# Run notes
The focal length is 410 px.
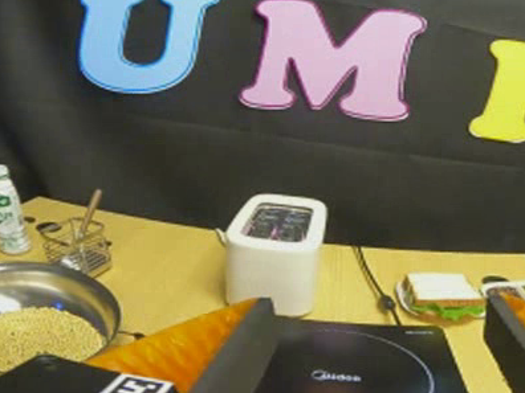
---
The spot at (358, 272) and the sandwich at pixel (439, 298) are 8 inches apart.
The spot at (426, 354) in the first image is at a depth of 16 inches.
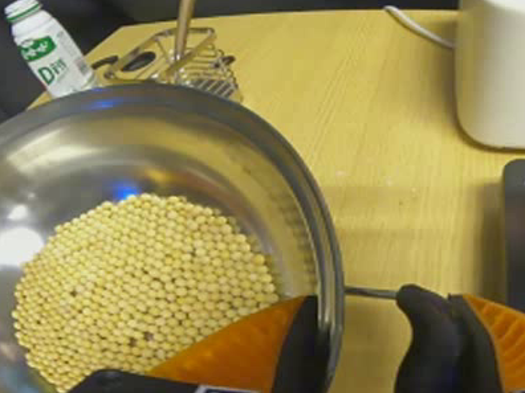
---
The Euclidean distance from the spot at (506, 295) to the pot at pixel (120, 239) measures 9 inches.
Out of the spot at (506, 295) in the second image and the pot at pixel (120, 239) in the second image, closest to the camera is the spot at (506, 295) in the second image.
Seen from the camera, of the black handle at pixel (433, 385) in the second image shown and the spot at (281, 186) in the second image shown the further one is the spot at (281, 186) in the second image shown.
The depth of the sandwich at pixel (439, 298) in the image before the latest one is 20 inches.
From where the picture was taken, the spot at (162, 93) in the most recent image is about 8 inches away.
